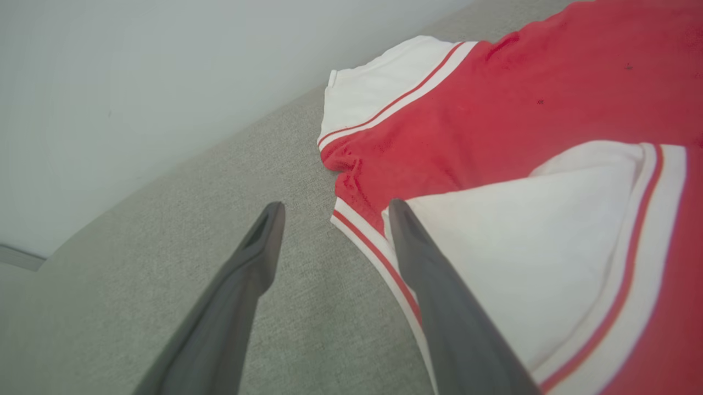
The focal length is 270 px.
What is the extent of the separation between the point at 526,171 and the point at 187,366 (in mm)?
179

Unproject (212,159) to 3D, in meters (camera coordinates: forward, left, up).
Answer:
(0.298, 0.156, 0.033)

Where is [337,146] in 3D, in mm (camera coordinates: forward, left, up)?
(209, 11, 33)

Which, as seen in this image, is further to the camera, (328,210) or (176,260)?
(176,260)

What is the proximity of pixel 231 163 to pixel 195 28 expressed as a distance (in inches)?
8.86

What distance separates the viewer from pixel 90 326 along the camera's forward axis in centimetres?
20.6

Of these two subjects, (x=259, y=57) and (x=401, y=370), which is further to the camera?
(x=259, y=57)

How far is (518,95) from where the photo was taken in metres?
0.193

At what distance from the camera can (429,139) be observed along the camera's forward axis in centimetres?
18.8

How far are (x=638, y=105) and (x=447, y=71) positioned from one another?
128mm

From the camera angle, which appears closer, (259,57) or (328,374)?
(328,374)

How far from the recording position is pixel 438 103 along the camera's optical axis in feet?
0.675

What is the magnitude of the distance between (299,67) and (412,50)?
23.3 centimetres

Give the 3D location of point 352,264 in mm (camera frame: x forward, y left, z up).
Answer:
(163, -1, -46)

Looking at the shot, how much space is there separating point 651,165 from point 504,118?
8.3cm

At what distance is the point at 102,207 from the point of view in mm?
480

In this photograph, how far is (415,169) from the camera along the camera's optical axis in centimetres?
17.9

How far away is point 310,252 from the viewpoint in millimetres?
176

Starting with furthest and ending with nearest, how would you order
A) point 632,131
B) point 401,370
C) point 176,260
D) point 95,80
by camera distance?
point 95,80
point 176,260
point 632,131
point 401,370

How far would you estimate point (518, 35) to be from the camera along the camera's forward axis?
218mm

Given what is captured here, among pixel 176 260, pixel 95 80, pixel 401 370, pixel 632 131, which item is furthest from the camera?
pixel 95 80

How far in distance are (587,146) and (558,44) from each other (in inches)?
4.25

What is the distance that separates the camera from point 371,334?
0.452 feet
